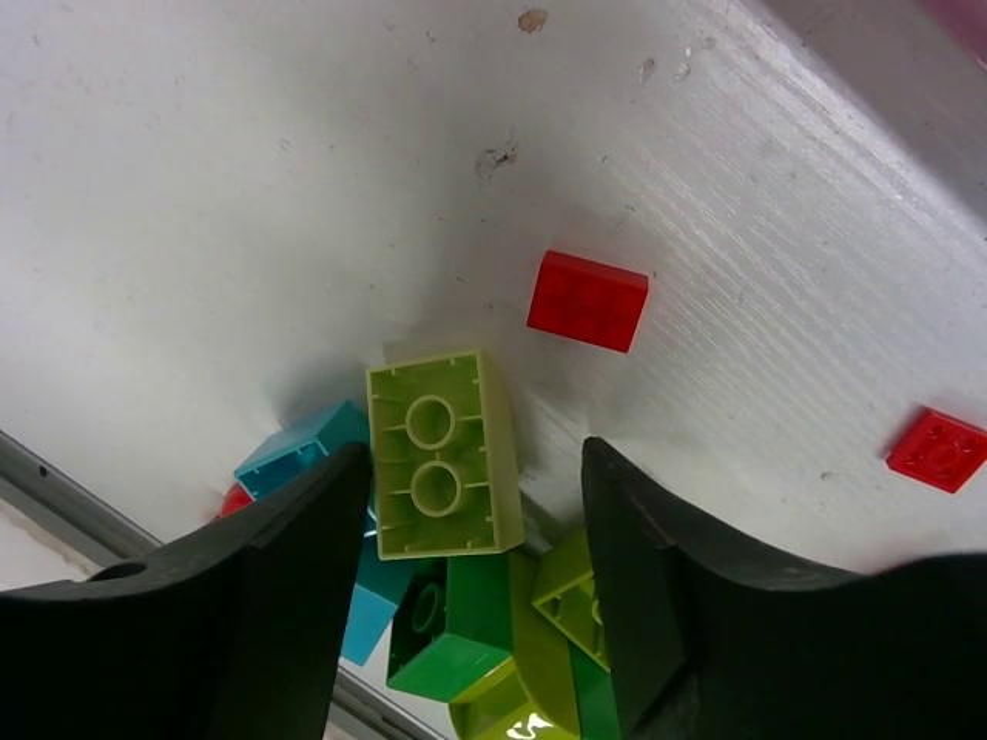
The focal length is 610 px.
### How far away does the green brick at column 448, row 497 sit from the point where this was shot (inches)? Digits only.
5.8

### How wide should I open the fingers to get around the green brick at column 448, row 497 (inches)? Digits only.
1.3

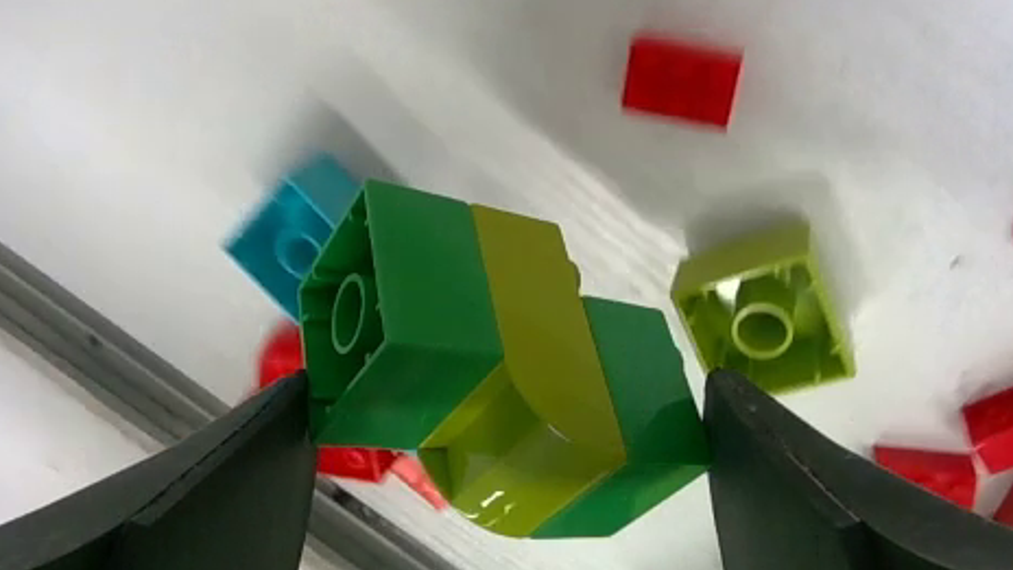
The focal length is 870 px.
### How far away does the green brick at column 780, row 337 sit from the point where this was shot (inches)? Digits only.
7.5

